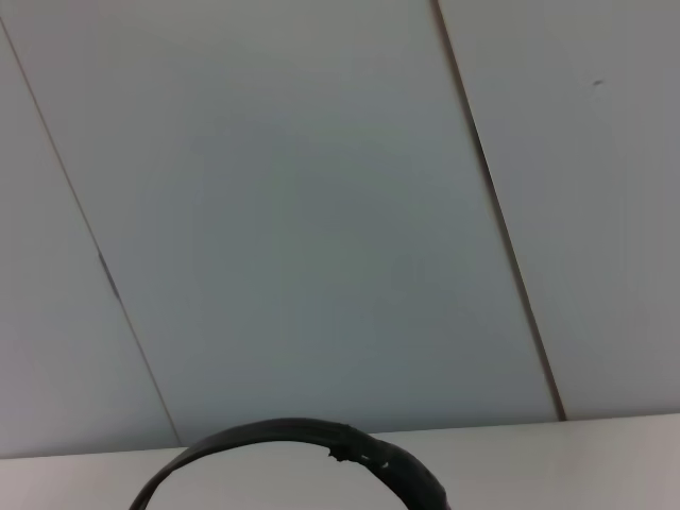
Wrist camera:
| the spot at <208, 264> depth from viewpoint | 571 millimeters |
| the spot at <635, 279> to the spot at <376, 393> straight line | 224 millimeters |
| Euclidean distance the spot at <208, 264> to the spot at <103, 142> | 143 millimeters |
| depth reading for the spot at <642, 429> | 419 millimeters |
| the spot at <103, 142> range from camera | 576 millimeters |
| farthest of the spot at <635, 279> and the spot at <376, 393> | the spot at <376, 393> |
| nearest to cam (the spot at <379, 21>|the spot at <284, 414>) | the spot at <379, 21> |
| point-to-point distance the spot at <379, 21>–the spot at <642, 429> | 318 millimeters |
